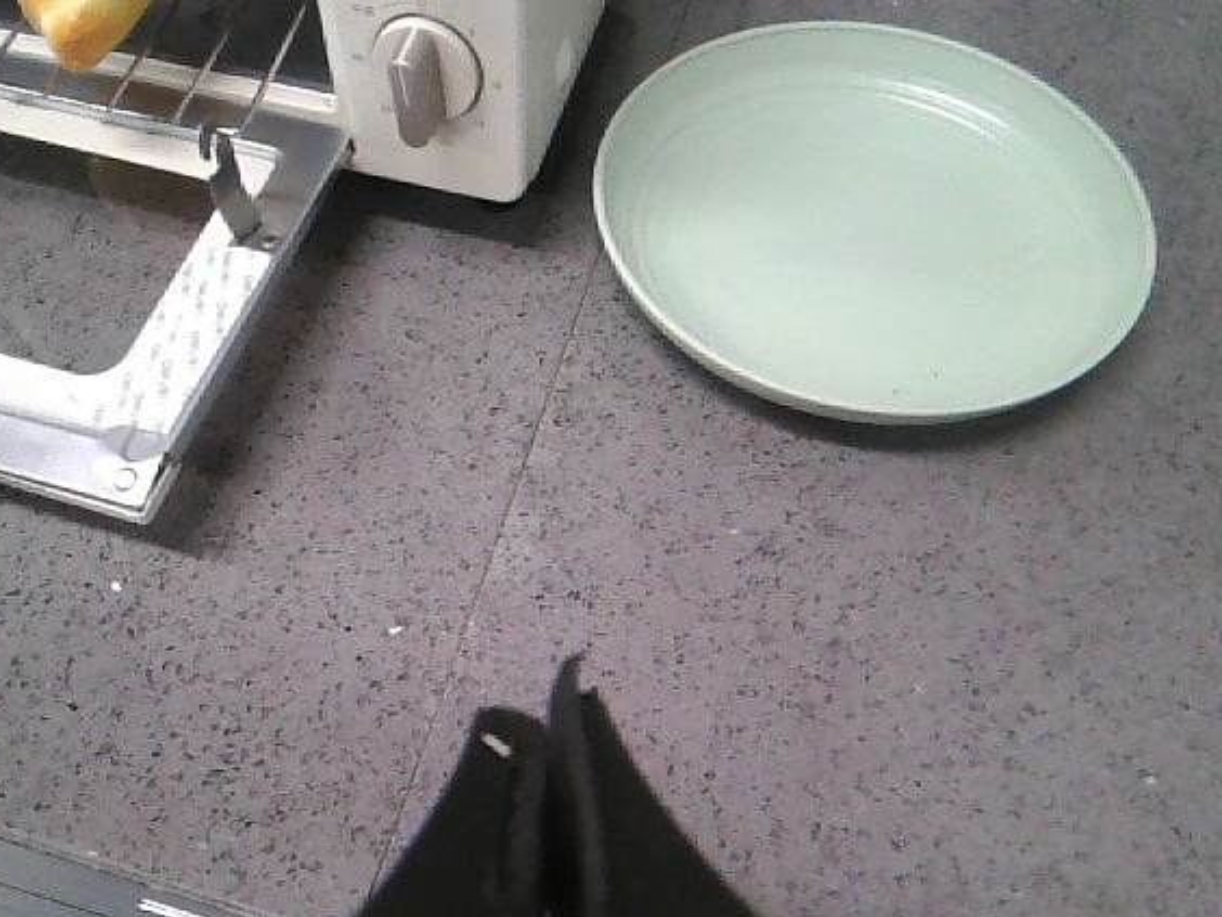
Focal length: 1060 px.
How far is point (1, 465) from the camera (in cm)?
31.8
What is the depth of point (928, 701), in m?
0.315
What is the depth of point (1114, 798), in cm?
30.0
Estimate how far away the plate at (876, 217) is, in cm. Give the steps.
True size: about 19.5 cm
Edges: (596, 223), (1153, 223)
Size in the image = 1153 - 596 = 557 px
Depth = focal length * true size / size in the image = 1060 * 19.5 / 557 = 37.1 cm
